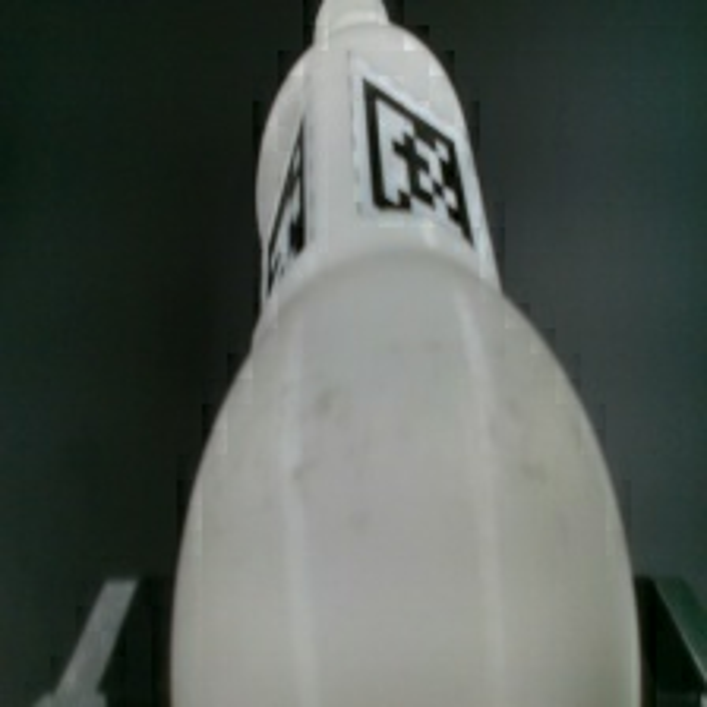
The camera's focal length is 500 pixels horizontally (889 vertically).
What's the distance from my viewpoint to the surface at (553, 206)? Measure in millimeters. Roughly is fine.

227 mm

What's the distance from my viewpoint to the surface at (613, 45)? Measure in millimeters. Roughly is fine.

240 mm

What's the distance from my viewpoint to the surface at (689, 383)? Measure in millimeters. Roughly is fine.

229 mm

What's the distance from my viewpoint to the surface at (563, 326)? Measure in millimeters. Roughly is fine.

223 mm

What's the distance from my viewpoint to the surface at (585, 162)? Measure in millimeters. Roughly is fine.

231 mm

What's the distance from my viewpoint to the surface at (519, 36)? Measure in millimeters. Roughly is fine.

232 mm

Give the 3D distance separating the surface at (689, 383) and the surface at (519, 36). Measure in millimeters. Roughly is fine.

119 mm

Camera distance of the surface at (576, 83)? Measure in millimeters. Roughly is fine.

234 mm

